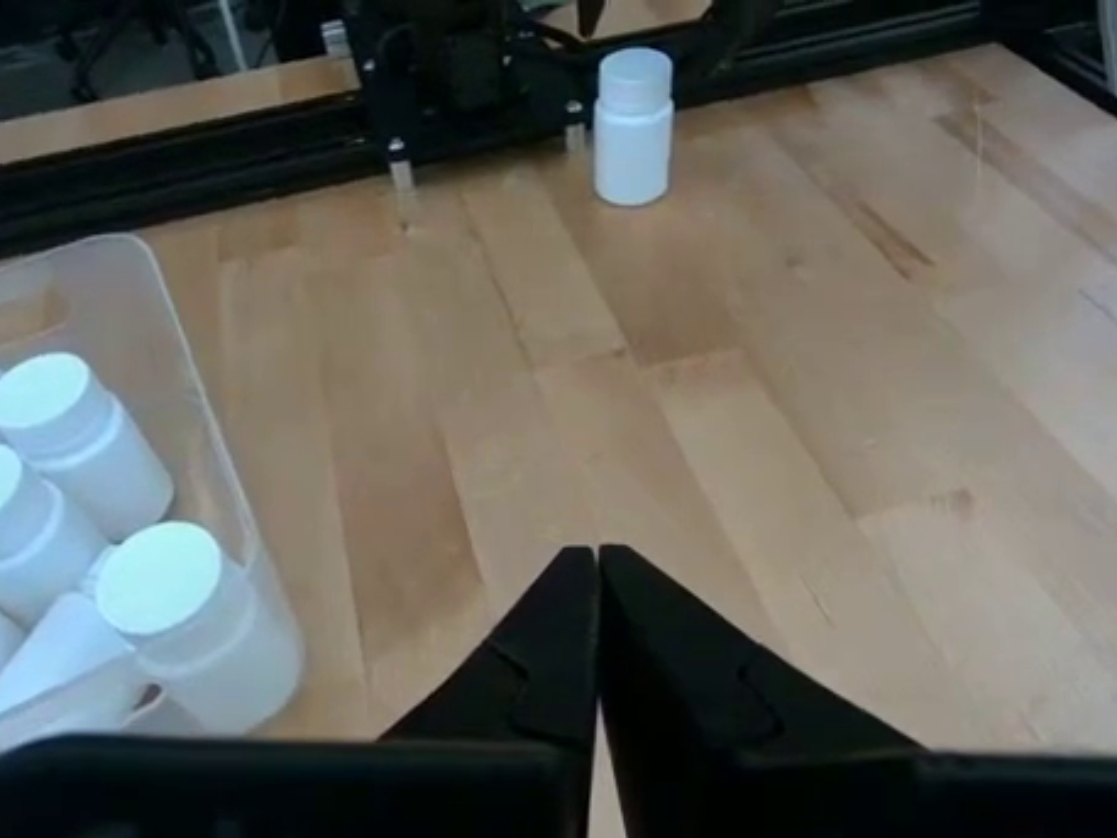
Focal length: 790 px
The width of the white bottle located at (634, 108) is 3.8 cm.
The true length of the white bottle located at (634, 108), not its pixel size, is 7.5 cm.
